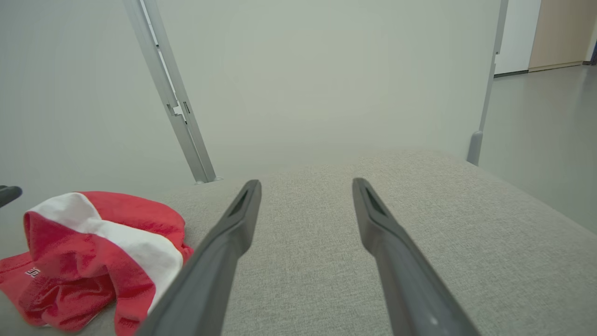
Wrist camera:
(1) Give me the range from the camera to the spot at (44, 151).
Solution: 68.9 cm
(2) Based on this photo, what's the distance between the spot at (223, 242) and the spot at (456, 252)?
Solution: 26.4 cm
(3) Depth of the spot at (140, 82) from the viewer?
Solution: 64.5 cm
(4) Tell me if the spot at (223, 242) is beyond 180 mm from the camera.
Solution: no
